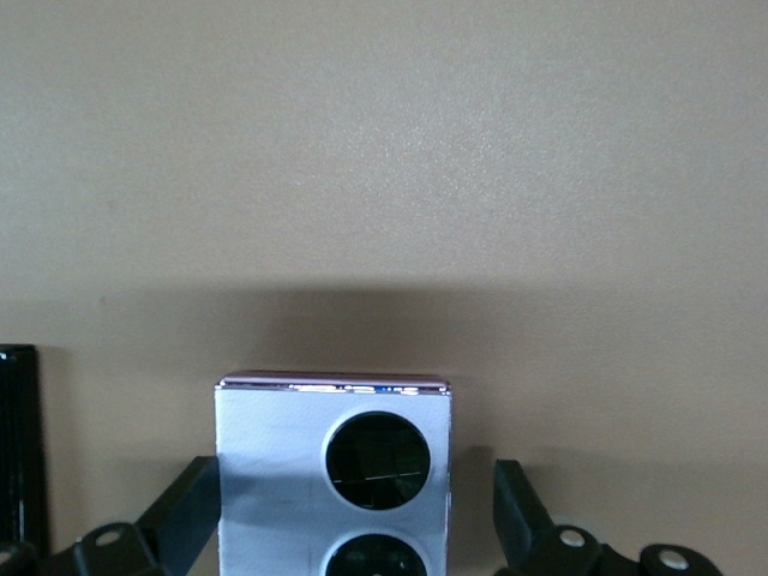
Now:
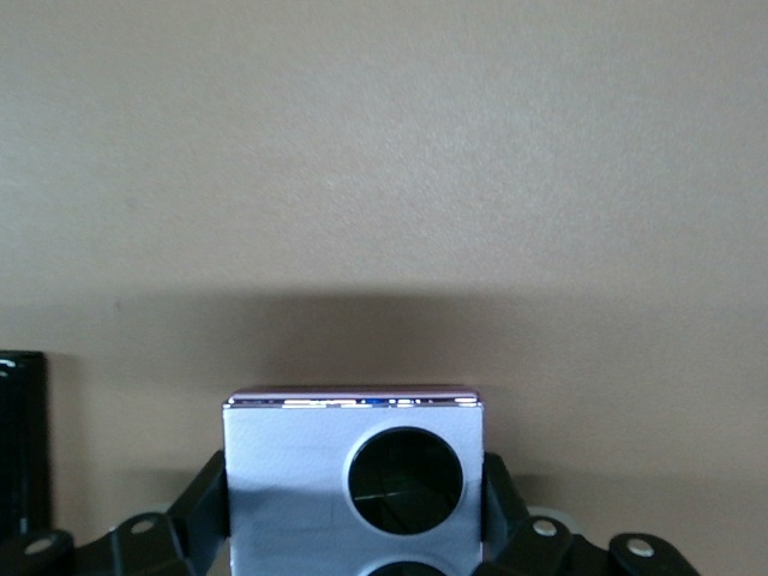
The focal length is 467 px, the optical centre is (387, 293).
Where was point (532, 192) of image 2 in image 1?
[486, 188]
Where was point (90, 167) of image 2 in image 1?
[72, 171]
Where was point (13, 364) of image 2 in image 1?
[5, 356]
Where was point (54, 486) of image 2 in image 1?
[49, 470]
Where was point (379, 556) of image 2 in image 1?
[353, 528]
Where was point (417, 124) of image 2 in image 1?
[376, 125]
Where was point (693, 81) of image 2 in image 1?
[634, 81]
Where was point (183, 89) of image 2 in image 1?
[156, 96]
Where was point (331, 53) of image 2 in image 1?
[295, 60]
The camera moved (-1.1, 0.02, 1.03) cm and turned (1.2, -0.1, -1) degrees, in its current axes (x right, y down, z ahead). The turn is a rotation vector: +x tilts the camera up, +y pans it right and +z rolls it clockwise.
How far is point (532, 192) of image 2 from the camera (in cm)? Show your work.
Same point in image 1: (486, 188)
Lens distortion: small
With the camera's turn undone = (486, 188) rotated by (-1.2, 0.1, 1) degrees = (488, 200)
Shift in x = 488 - 532 = -44 px
Pixels from centre = 488 - 387 = 101 px
Depth = (focal length * move right - pixels from centre * move ahead) / shift = (467 * (-1.1) - 101 * 1.03) / (-44) = (-513.7 - 104.03) / (-44) = -617.73 / (-44) = 14.0 cm
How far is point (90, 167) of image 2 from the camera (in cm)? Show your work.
Same point in image 1: (72, 171)
Lens distortion: small
With the camera's turn undone = (72, 171) rotated by (-1.2, 0.1, 1) degrees = (77, 176)
Shift in x = 77 - 90 = -13 px
Pixels from centre = 77 - 387 = -310 px
Depth = (focal length * move right - pixels from centre * move ahead) / shift = (467 * (-1.1) - (-310) * 1.03) / (-13) = (-513.7 - (-319.3)) / (-13) = -194.4 / (-13) = 15.0 cm
